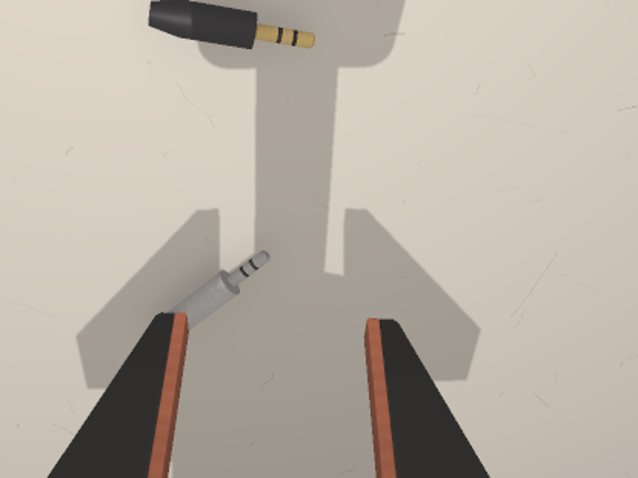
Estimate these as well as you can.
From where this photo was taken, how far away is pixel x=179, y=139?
6.6 inches.
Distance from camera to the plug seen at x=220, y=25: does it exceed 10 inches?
No.
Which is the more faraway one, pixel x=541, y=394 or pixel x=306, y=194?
Pixel x=541, y=394.
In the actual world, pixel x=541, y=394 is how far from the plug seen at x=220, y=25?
6.8 inches.
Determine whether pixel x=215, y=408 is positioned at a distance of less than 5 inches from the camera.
No.
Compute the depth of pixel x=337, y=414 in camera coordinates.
9.2 inches.
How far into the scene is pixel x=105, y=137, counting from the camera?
6.5 inches.
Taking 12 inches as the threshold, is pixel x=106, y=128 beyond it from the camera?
No.
